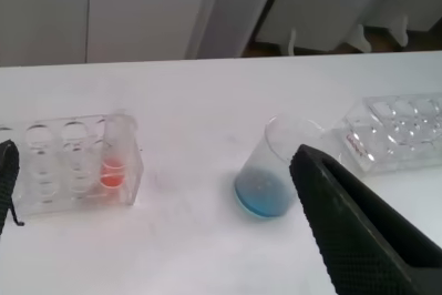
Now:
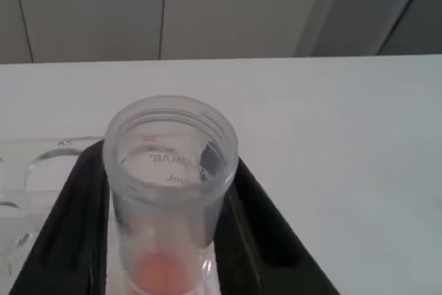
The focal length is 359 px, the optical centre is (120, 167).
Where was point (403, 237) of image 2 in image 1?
[201, 151]
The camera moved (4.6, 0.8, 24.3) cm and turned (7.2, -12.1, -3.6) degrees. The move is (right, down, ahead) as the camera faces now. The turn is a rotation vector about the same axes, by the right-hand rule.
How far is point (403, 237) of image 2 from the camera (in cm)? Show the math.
Same point in image 1: (201, 151)
Lens distortion: small
Without the rotation = (201, 151) rotated by (-7.2, 12.1, 3.6) degrees = (286, 205)
Shift in x = 286 - 403 = -117 px
Pixels from centre = 286 - 120 = 166 px
Depth = (focal length * move right - pixels from centre * move ahead) / shift = (359 * 4.6 - 166 * 24.3) / (-117) = (1651.4 - 4033.8) / (-117) = -2382.4 / (-117) = 20.4 cm
